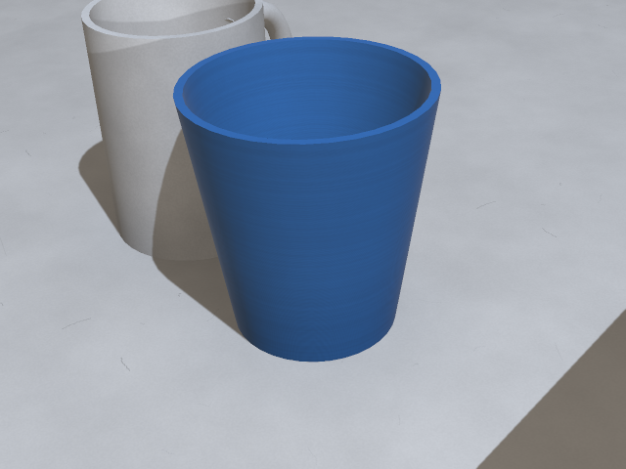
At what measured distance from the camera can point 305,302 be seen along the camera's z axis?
0.299 m

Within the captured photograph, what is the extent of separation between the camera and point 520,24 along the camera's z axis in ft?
1.950

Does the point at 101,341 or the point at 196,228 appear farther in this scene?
the point at 196,228

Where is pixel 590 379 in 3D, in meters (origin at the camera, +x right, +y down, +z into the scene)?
(0.093, 0.049, 0.306)

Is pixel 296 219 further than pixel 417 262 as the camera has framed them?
No

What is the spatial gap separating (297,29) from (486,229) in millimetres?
264

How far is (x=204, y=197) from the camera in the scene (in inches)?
11.68

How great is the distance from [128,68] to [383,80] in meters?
0.093

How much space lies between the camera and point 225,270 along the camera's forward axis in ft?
1.027

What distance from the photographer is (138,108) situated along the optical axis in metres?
0.340

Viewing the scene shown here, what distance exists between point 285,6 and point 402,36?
0.102m

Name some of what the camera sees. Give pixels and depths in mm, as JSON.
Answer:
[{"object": "cup", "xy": [313, 198], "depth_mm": 271}]

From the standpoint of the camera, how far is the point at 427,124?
0.280m

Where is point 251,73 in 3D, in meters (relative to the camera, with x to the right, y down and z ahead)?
(-0.022, -0.058, 0.327)

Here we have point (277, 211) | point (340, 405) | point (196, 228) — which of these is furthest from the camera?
point (196, 228)

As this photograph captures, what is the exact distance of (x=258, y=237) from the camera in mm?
286

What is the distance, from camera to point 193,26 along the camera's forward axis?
39.0 centimetres

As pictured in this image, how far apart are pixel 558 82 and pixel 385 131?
283mm
